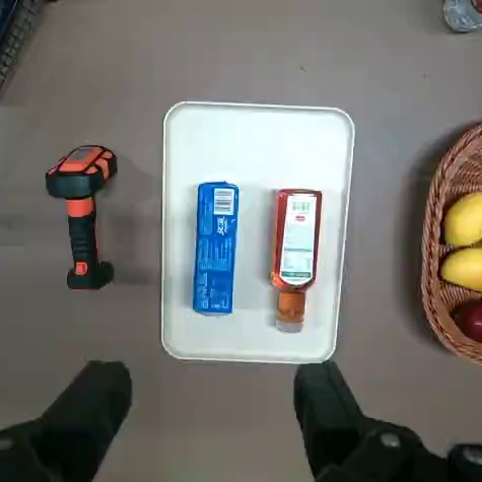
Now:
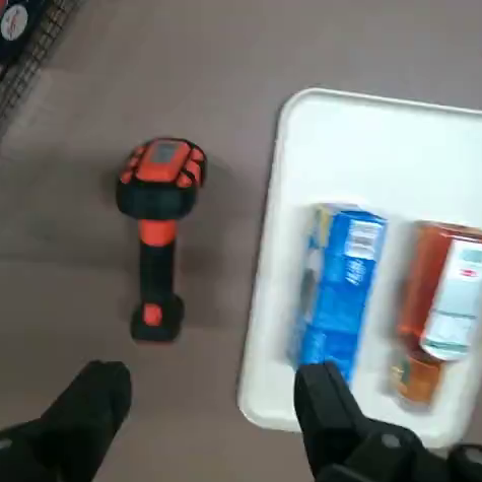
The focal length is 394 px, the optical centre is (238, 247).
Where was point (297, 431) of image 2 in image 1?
[211, 361]
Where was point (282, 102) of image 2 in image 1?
[165, 113]
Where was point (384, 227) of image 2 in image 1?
[235, 191]
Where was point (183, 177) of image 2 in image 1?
[91, 167]
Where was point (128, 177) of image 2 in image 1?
[54, 170]
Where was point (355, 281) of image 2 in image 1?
[222, 232]
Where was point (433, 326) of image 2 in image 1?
[284, 260]
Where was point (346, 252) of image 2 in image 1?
[213, 211]
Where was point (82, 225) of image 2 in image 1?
[33, 214]
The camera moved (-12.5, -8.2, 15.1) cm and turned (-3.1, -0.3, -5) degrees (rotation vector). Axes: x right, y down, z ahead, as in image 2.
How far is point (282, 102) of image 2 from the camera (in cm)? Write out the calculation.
In image 1: (165, 113)
Lens distortion: small
Corrected for the turn = (165, 113) rotated by (3.1, 0.3, 5) degrees = (179, 83)
Disparity in x = 179 - 282 = -103 px
Pixels from centre = 179 - 238 = -59 px
Depth = (focal length * move right - pixels from centre * move ahead) / disparity = (394 * (-12.5) - (-59) * 15.1) / (-103) = (-4925 - (-890.9)) / (-103) = -4034.1 / (-103) = 39.2 cm
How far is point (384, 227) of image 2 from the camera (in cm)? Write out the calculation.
In image 1: (235, 191)
Lens distortion: small
Corrected for the turn = (235, 191) rotated by (3.1, 0.3, 5) degrees = (243, 169)
Disparity in x = 243 - 384 = -141 px
Pixels from centre = 243 - 238 = 5 px
Depth = (focal length * move right - pixels from centre * move ahead) / disparity = (394 * (-12.5) - 5 * 15.1) / (-141) = (-4925 - 75.5) / (-141) = -5000.5 / (-141) = 35.5 cm
